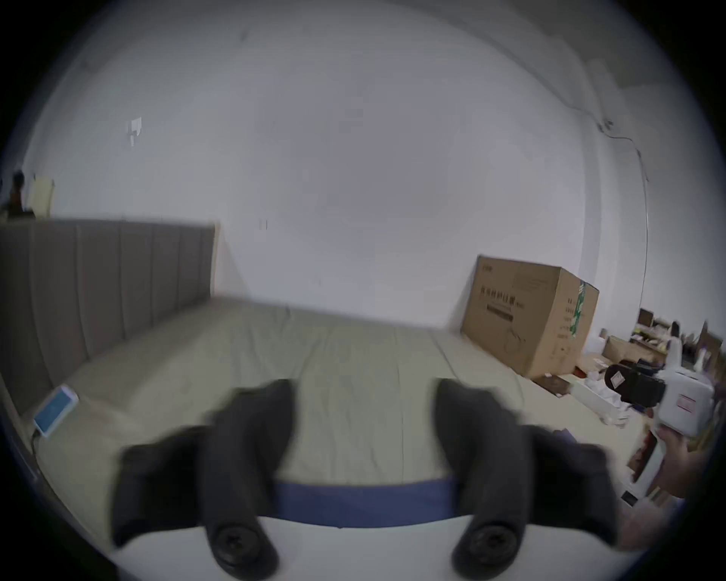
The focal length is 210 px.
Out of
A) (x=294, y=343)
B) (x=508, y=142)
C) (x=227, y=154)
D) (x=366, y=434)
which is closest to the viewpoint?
(x=366, y=434)

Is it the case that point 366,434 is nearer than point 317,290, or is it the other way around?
point 366,434

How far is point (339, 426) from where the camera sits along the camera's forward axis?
1.363ft

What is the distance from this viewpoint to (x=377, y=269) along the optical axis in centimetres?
114.5

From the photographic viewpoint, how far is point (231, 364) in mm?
531

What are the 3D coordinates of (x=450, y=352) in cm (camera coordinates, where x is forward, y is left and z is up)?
(101.9, -44.7, -31.5)

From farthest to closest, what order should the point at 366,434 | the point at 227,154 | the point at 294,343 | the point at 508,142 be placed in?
the point at 508,142 → the point at 227,154 → the point at 294,343 → the point at 366,434

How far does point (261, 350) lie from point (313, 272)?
0.539 meters

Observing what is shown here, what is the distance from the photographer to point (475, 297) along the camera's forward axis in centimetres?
119.3

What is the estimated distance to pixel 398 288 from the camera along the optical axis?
1.178 metres

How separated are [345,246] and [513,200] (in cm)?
119.6

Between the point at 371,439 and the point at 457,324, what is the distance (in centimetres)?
105.2

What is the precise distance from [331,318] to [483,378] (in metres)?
0.819

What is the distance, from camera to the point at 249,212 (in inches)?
39.62

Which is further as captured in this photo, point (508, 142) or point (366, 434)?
point (508, 142)

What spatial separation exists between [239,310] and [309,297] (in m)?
0.377

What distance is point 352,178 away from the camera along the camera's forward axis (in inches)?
40.92

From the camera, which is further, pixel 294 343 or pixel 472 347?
pixel 472 347

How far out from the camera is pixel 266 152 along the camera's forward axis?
0.950 metres

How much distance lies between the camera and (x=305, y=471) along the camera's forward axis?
27.6cm

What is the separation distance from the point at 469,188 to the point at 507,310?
759 millimetres

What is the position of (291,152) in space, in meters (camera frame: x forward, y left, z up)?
(0.969, 0.389, 0.753)

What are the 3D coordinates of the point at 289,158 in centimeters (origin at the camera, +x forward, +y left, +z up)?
(97.5, 40.1, 71.7)
